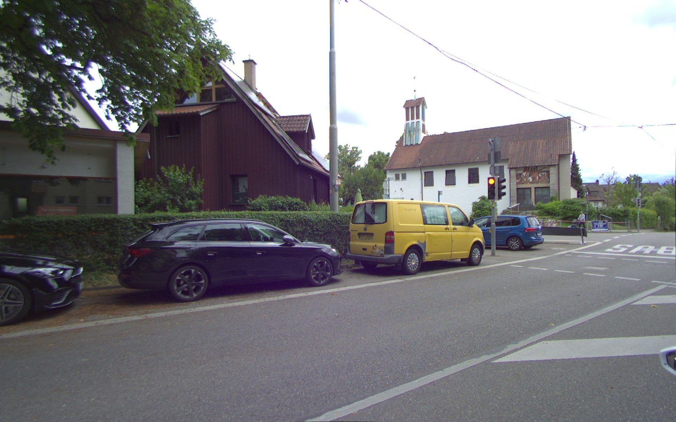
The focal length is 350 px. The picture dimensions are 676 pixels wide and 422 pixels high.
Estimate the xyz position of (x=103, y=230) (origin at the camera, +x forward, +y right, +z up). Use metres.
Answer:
(7.72, -5.27, -0.36)

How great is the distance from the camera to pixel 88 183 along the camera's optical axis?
1588 cm

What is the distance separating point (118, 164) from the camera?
12.0 m

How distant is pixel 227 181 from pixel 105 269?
30.5ft

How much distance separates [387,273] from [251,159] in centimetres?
998

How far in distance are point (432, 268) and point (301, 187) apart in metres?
8.81

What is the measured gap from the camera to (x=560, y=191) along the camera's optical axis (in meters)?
43.9

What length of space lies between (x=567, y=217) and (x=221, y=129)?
29913 mm

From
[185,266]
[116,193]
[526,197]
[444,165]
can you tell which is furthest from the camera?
[444,165]

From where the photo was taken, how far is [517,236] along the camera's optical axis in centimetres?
1585

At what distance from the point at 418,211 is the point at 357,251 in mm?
1988

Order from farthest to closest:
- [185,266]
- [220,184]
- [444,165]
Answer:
[444,165] > [220,184] > [185,266]

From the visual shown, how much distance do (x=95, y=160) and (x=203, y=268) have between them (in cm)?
867

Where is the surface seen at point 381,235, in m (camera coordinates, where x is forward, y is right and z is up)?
(8.88, 1.06, -0.55)

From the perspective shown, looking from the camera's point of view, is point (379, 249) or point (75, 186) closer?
point (379, 249)

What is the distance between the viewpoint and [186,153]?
15.5m

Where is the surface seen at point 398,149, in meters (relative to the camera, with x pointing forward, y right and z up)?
(58.47, 9.72, 10.34)

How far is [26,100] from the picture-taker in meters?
7.74

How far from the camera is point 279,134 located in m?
16.0

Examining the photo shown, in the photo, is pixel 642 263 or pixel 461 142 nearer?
pixel 642 263

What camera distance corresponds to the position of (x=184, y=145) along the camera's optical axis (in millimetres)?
15512

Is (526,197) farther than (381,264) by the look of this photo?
Yes

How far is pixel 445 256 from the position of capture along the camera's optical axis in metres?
10.2
